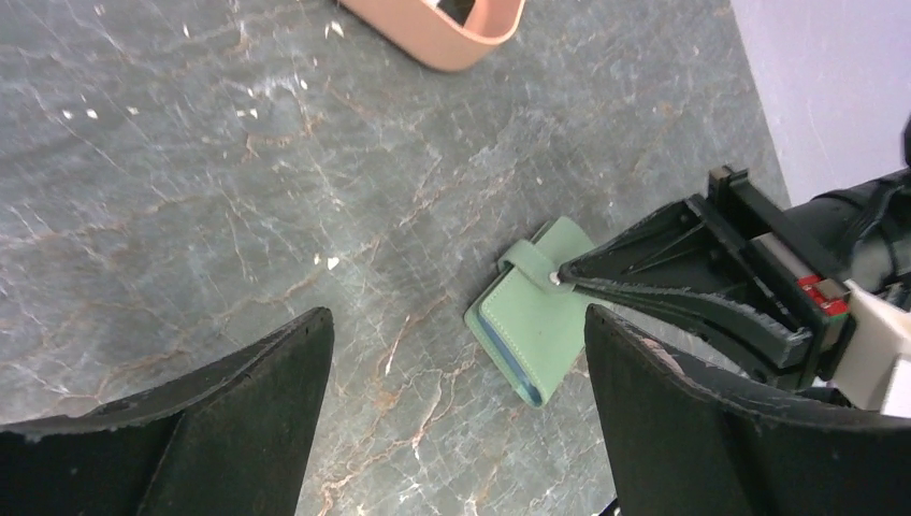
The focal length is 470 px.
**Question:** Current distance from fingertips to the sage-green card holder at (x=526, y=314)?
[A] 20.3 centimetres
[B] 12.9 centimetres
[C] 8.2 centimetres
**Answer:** [B]

